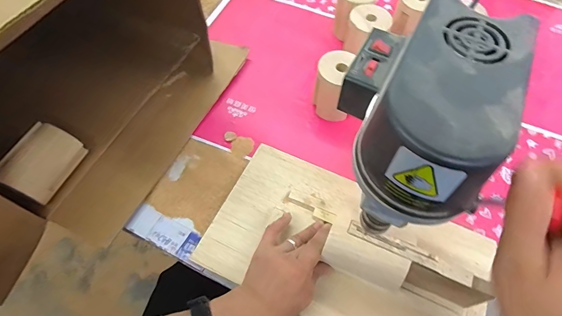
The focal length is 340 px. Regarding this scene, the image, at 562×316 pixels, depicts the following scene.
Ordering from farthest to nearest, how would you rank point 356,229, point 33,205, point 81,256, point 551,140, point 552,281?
point 81,256, point 551,140, point 33,205, point 356,229, point 552,281

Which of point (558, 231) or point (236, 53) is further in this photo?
point (236, 53)

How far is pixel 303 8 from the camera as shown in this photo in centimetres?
78.3

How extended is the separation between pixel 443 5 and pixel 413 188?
0.14 metres

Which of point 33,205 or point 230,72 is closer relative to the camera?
point 33,205

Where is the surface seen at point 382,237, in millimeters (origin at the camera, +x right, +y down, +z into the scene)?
(121, 94, 397)

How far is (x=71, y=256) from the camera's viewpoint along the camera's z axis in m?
1.13

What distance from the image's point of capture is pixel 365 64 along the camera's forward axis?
11.63 inches

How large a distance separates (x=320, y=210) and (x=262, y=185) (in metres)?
0.10

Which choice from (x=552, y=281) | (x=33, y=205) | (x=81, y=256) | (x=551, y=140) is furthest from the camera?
(x=81, y=256)

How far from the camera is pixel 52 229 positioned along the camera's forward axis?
120.2 centimetres

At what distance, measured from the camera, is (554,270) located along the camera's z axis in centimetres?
18.4

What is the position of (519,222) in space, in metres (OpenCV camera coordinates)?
(0.142, 0.039, 0.194)

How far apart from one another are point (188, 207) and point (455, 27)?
17.19 inches

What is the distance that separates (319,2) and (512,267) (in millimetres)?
742

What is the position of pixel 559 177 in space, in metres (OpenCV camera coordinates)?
(0.161, 0.012, 0.187)

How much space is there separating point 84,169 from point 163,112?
158 millimetres

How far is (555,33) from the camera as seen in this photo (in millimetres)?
734

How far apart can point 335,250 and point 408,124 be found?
9.84 inches

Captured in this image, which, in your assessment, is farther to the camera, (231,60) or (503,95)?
(231,60)

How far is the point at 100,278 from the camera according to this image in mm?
1137

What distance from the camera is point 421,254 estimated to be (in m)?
0.39

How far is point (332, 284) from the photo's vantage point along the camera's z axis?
1.467ft
